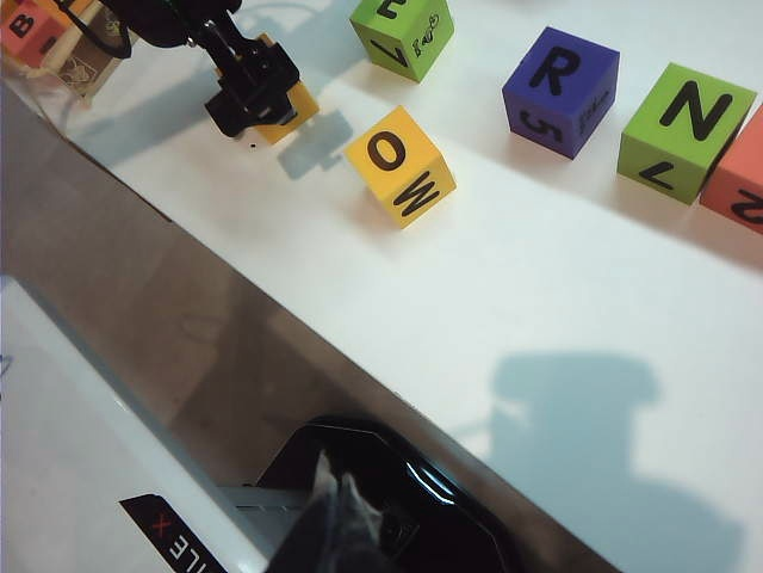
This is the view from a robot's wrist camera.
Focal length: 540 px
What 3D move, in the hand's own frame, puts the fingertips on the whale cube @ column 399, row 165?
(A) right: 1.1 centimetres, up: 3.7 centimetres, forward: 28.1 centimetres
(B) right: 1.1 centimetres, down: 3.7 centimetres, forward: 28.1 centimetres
(B) right: 1.1 centimetres, down: 3.7 centimetres, forward: 28.1 centimetres
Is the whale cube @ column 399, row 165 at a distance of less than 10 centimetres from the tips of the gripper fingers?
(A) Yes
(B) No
(B) No
